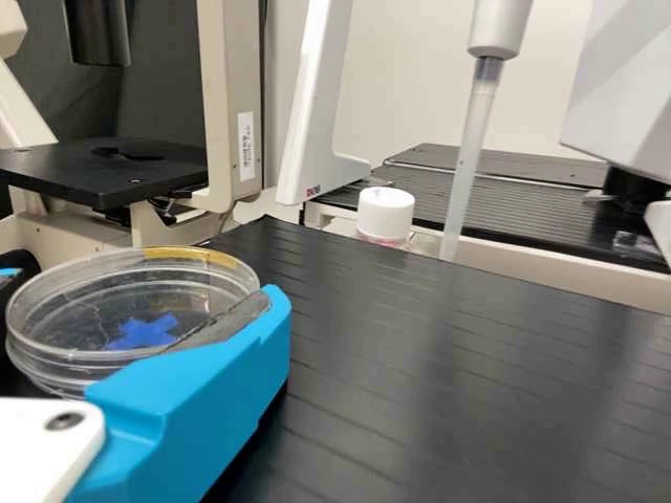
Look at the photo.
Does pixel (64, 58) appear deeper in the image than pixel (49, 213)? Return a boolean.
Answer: True
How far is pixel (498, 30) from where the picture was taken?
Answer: 11.4 inches
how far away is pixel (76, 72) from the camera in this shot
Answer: 38.4 inches
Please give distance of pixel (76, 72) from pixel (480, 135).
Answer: 37.6 inches
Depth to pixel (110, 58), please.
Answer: 16.8 inches
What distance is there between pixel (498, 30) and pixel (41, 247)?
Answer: 17.3 inches
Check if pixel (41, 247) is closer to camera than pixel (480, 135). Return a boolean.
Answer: False
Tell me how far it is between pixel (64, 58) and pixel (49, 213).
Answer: 25.5 inches
